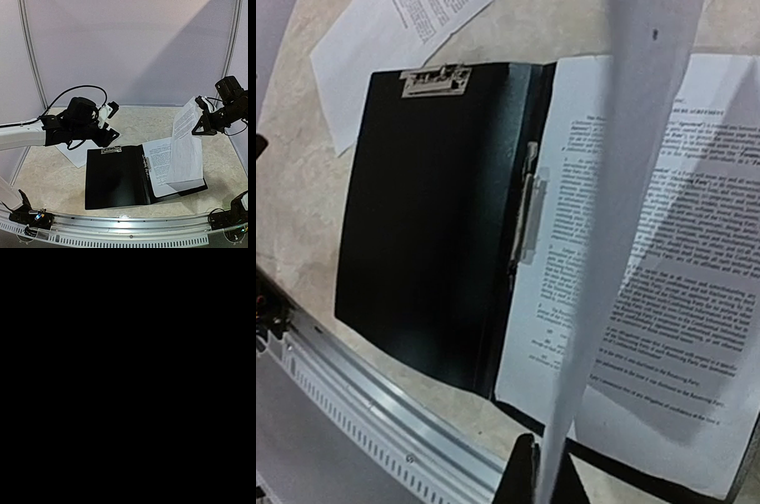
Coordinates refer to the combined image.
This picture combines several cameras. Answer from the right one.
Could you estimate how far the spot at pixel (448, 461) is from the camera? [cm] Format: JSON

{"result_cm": 42.3}

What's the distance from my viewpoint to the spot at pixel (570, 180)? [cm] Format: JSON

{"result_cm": 32.5}

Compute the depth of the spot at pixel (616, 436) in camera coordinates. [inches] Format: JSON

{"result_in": 11.4}

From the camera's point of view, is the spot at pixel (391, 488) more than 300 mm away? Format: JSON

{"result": true}

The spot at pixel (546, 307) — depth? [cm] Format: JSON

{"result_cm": 33.6}

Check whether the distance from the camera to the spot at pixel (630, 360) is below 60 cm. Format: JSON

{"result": true}

